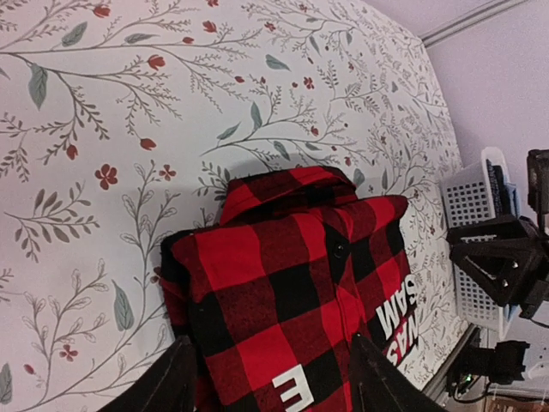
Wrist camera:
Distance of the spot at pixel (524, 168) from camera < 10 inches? No
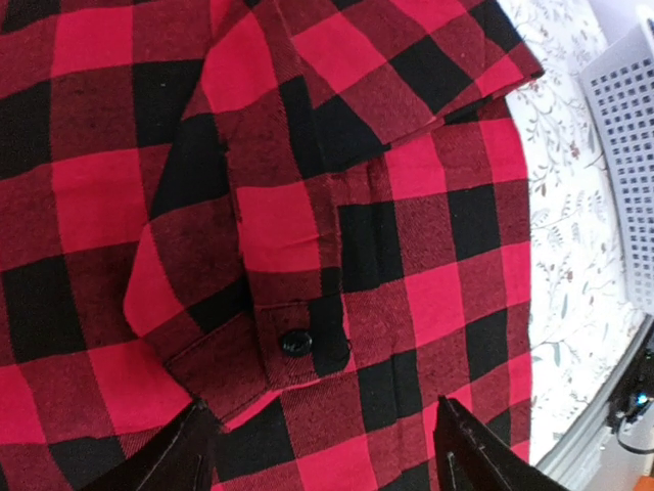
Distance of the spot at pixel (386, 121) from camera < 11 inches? Yes
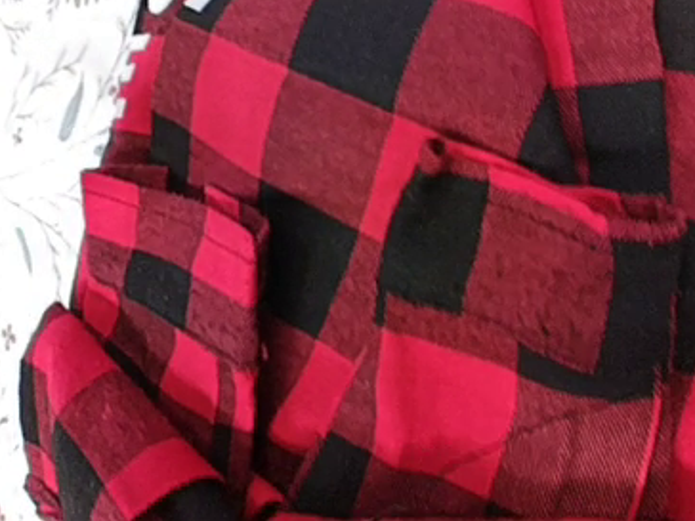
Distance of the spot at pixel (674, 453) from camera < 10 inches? Yes
